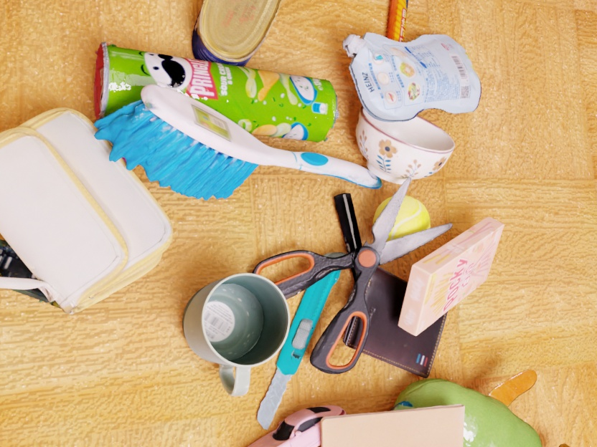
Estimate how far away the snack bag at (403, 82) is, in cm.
76.2
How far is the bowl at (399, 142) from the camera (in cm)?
74.6
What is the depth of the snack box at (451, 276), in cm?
73.5
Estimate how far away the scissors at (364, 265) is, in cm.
69.9
